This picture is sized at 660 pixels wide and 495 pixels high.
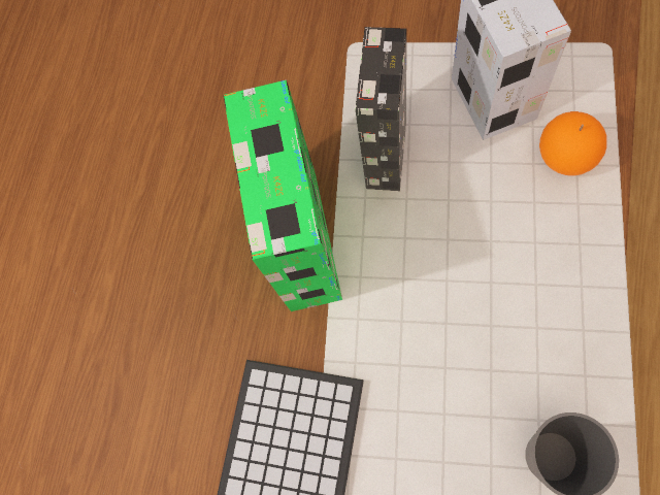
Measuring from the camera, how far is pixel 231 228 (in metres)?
0.80

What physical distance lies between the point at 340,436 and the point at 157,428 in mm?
204

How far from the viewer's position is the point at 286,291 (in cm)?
67.6

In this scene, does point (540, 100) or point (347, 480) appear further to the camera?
point (540, 100)

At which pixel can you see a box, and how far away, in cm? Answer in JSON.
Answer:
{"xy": [281, 196], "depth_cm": 57.8}

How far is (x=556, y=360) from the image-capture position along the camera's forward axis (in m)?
0.71

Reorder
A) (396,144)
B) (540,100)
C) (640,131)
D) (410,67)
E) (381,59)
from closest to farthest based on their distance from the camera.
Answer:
(381,59) < (396,144) < (540,100) < (410,67) < (640,131)

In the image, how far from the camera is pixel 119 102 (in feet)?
2.85

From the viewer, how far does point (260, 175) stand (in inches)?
23.09

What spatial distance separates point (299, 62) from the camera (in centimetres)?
85.9

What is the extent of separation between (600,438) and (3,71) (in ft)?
2.79

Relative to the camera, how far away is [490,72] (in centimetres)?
68.5

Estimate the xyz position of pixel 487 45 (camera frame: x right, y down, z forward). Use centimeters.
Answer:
(15.6, -20.0, 66.4)

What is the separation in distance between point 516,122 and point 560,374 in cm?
29.3

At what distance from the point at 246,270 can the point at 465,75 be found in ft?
1.11

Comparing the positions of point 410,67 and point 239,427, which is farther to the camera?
point 410,67

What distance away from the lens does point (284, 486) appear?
2.253 feet

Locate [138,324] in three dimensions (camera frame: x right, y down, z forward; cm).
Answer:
(-22.1, 8.9, 77.4)

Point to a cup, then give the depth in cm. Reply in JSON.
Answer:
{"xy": [573, 455], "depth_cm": 67.9}
